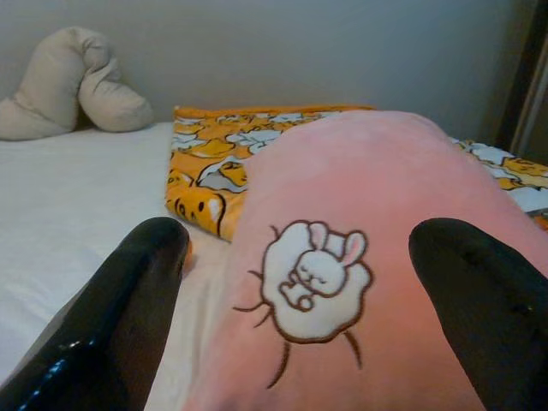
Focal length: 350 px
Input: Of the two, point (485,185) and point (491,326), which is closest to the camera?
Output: point (491,326)
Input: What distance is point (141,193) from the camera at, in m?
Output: 0.648 meters
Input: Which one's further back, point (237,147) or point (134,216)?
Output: point (237,147)
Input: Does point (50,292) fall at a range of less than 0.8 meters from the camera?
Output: yes
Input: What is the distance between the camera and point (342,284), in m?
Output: 0.196 meters
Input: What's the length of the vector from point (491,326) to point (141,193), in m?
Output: 0.649 meters
